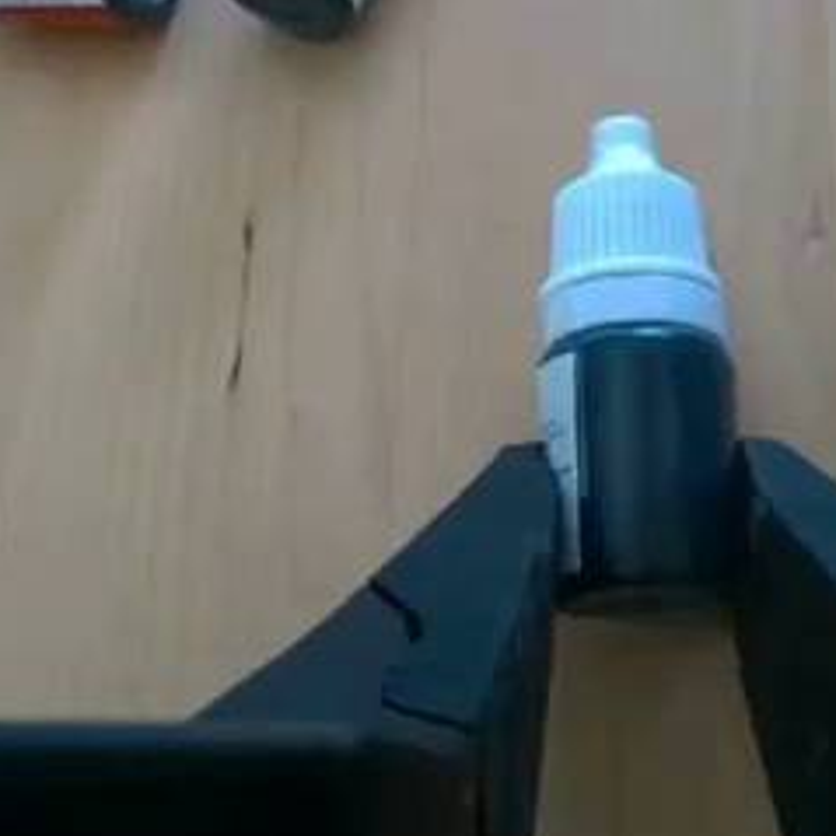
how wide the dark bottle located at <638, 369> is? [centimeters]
1.6 centimeters.
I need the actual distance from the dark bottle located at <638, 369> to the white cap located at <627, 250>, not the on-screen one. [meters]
0.012 meters.
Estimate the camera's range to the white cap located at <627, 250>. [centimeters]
9.9 centimeters.
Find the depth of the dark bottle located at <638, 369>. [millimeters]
93 millimeters.
